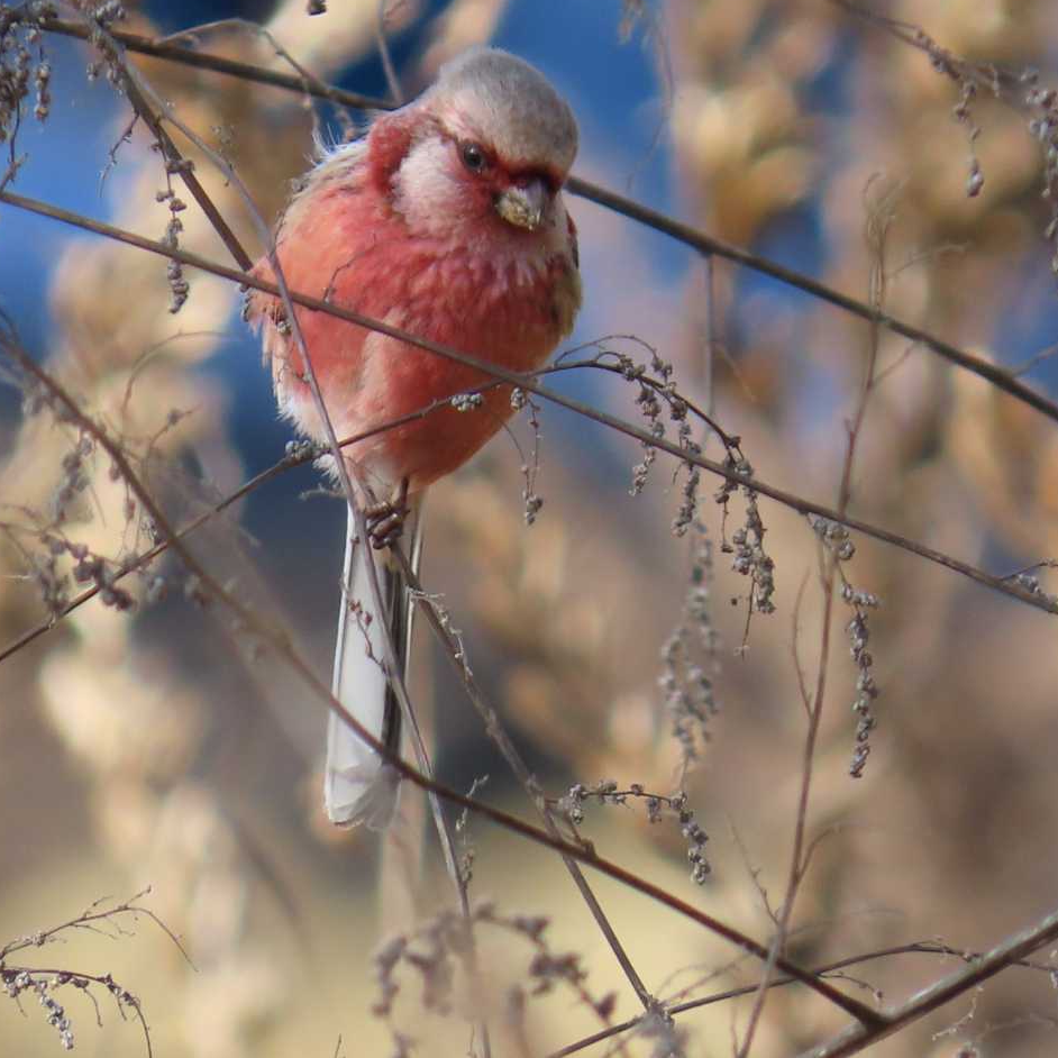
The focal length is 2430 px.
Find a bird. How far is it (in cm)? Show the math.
Location: (398, 399)
Opposite edges: (329, 820), (481, 47)
Size in the image = √((481 − 329)² + (820 − 47)²) = 788 px
True size ≈ 14.5 cm
Distance from the camera = focal length × true size ÷ size in the image = 2430 × 14.5 ÷ 788 = 44.7 cm
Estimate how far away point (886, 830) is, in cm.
58.2
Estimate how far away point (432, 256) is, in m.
0.442
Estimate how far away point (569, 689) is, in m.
0.561
